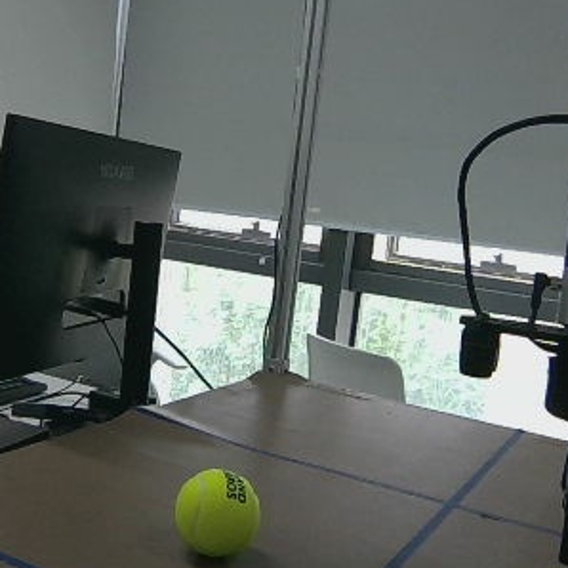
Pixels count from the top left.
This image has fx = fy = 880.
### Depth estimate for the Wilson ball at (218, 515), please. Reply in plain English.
The Wilson ball at (218, 515) has a depth from the camera of 27.0 inches.

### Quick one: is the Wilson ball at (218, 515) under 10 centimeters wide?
yes

